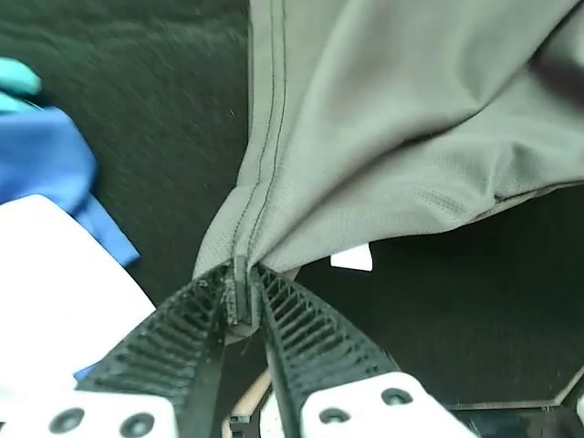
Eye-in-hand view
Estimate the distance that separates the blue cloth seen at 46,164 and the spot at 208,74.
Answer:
It's about 0.097 m.
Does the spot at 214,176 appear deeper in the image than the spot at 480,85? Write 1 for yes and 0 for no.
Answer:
1
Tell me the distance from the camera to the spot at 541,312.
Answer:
0.261 m, roughly.
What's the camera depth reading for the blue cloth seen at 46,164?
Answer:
About 0.212 m.
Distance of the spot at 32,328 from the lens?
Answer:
It's about 0.232 m away.
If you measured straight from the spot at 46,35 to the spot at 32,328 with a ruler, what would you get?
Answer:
I get 0.162 m.
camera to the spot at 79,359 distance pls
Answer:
That's 0.241 m.
